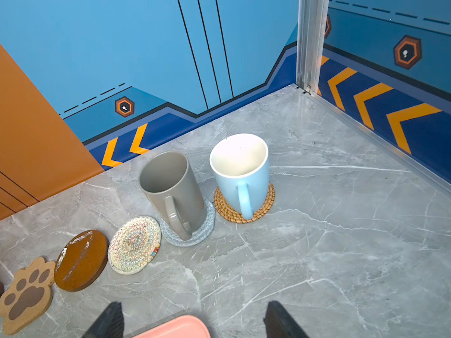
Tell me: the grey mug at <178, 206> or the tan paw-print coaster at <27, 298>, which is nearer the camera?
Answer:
I'd say the grey mug.
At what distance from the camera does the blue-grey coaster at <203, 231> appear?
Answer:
Depth: 37.5 centimetres.
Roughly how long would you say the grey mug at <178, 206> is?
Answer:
That's around 13.3 centimetres.
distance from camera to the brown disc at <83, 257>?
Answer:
The camera is 41.0 centimetres from the brown disc at <83, 257>.
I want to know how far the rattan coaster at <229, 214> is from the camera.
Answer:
Around 38.0 centimetres.
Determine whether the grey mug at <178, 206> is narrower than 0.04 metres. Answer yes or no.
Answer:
No.
